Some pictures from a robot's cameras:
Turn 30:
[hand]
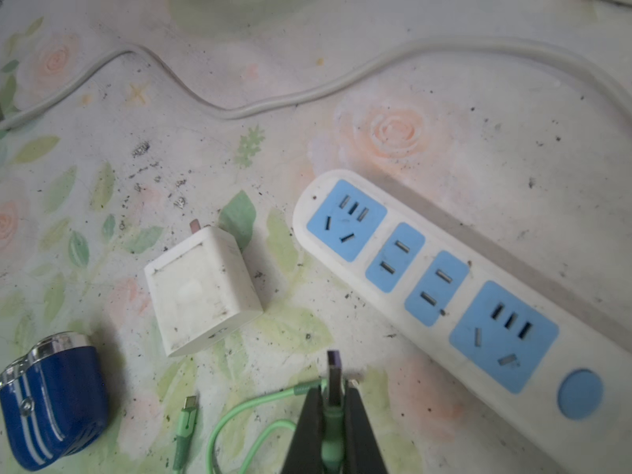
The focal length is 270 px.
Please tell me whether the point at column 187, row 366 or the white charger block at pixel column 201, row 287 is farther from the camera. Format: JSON {"result": "point at column 187, row 366"}
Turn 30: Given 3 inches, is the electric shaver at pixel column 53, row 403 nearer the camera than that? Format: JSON {"result": false}
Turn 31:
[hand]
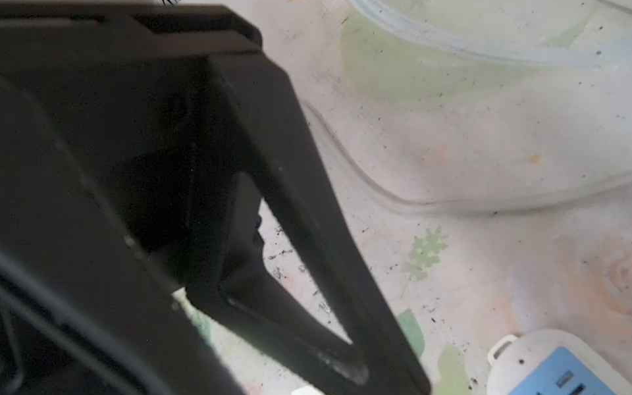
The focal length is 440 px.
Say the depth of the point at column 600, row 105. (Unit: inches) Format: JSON {"result_in": 10}
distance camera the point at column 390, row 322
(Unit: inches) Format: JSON {"result_in": 4}
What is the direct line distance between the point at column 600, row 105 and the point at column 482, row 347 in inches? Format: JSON {"result_in": 6}
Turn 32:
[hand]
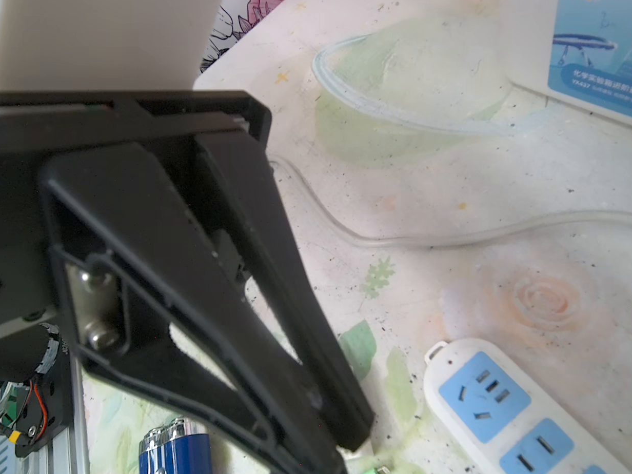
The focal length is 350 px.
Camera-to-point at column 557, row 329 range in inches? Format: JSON {"result_in": 8}
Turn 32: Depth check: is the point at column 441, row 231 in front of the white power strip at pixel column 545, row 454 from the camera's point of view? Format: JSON {"result": false}
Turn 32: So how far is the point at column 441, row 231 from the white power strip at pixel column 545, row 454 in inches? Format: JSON {"result_in": 6}
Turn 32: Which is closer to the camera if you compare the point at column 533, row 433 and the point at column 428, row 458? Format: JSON {"result": "point at column 533, row 433"}
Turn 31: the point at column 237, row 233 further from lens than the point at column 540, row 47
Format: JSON {"result": false}
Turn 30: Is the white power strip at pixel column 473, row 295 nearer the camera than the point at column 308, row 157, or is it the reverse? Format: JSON {"result": "white power strip at pixel column 473, row 295"}
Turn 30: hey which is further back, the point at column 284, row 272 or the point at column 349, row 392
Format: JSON {"result": "point at column 284, row 272"}
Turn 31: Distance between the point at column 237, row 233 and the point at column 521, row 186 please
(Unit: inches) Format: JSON {"result_in": 8}
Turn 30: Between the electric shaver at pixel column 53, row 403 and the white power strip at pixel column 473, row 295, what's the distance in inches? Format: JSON {"result_in": 10}
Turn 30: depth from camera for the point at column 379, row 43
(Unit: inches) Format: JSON {"result_in": 8}
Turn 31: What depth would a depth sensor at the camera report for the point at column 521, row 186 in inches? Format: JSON {"result_in": 10}
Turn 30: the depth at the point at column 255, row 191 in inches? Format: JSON {"result_in": 8}
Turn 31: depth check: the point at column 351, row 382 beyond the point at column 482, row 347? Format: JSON {"result": false}
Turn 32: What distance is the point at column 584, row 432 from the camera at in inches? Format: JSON {"result_in": 6}
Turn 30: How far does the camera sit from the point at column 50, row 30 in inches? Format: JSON {"result_in": 13}
